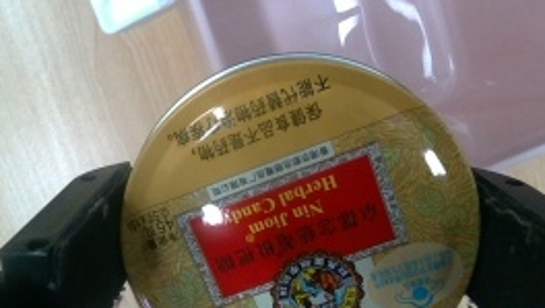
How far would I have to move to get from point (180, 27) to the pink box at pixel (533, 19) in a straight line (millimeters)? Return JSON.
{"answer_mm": 176}
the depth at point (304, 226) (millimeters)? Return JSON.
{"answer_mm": 80}
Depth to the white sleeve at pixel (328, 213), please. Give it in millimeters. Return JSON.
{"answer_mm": null}
